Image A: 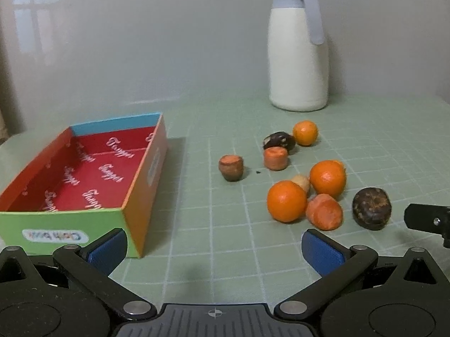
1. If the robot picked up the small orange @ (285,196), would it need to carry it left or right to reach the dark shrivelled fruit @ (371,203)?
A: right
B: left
A
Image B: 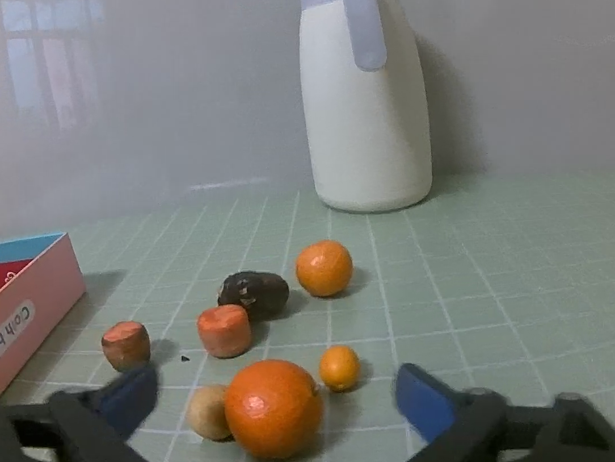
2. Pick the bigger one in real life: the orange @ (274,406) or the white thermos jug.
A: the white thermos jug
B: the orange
A
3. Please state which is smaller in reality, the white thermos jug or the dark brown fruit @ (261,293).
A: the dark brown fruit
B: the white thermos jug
A
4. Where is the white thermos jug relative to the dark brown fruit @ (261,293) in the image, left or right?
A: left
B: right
B
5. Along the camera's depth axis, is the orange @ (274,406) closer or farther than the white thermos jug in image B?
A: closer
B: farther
A
